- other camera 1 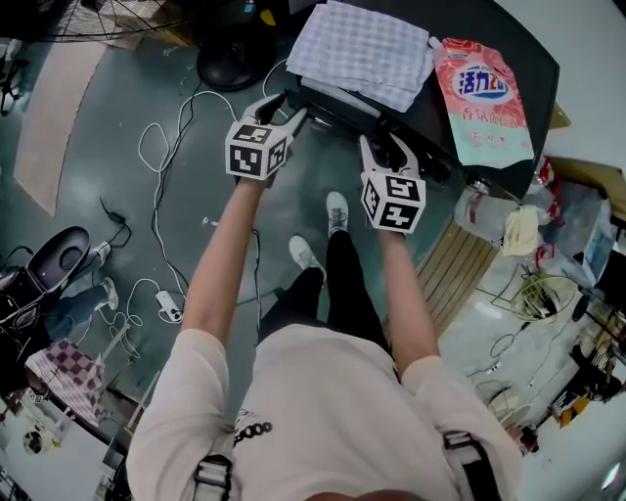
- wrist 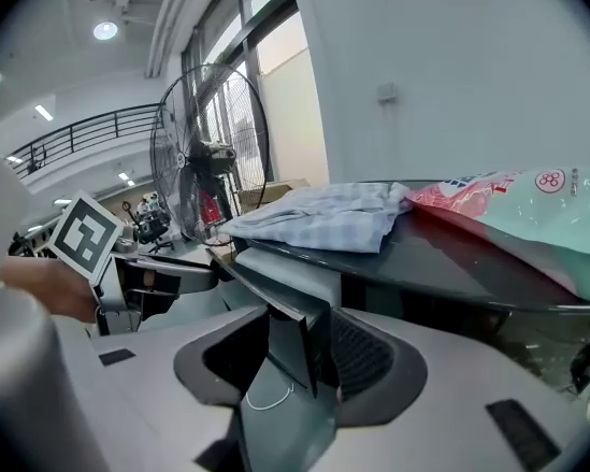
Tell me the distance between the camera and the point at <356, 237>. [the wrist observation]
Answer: Around 0.12 m.
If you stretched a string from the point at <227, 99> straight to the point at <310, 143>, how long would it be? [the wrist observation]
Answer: Around 1.62 m.
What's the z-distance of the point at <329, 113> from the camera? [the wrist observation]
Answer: Around 0.75 m.
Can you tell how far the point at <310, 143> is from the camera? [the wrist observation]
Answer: Around 1.30 m.
